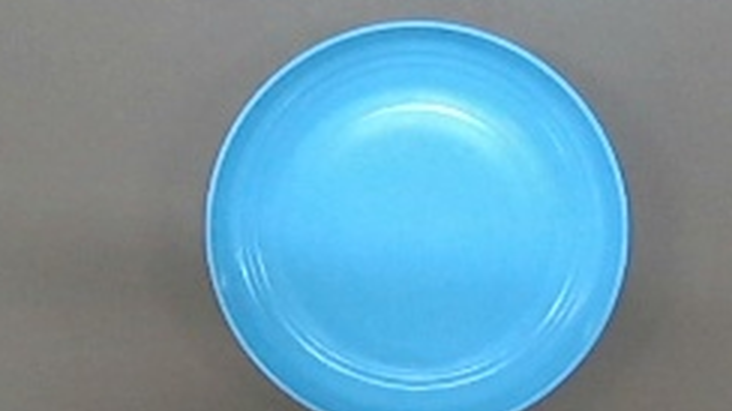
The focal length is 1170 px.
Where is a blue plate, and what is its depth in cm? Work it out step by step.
Location: (418, 208)
Edge pixels: (270, 81), (566, 377)
Apparent size = √((566 - 270)² + (377 - 81)²) = 419 px
True size ≈ 19.8 cm
Distance from the camera = focal length × true size / apparent size = 1170 × 19.8 / 419 = 55.3 cm
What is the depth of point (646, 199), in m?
0.559
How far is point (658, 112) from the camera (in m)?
0.552
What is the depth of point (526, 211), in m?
0.557
